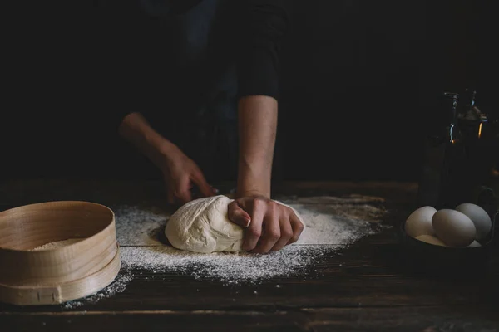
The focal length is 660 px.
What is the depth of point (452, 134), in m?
1.055
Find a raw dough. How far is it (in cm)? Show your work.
Pixel: (206, 227)
Edge pixels: (165, 230), (303, 222)
Apparent span = sqrt((303 - 165)^2 + (230 - 222)^2) = 138 px
Physical span: about 20.4 cm
Depth = focal length * physical span / apparent span = 660 * 20.4 / 138 = 97.6 cm
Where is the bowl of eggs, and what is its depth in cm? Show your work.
Pixel: (448, 238)
Edge pixels: (403, 243), (493, 233)
Apparent span = sqrt((493 - 403)^2 + (243 - 233)^2) = 91 px
Physical span: about 12.3 cm
Depth = focal length * physical span / apparent span = 660 * 12.3 / 91 = 89.2 cm
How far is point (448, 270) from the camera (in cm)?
88.8
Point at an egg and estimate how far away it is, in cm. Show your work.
Pixel: (453, 227)
Edge pixels: (433, 215), (474, 239)
Apparent span = sqrt((474 - 433)^2 + (239 - 215)^2) = 48 px
Physical span: about 6.4 cm
Depth = focal length * physical span / apparent span = 660 * 6.4 / 48 = 88.0 cm
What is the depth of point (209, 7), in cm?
131.3
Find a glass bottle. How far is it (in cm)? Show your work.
Pixel: (444, 159)
Edge pixels: (440, 208), (448, 92)
Apparent span = sqrt((448 - 440)^2 + (208 - 92)^2) = 116 px
Physical span: about 18.7 cm
Depth = focal length * physical span / apparent span = 660 * 18.7 / 116 = 106.4 cm
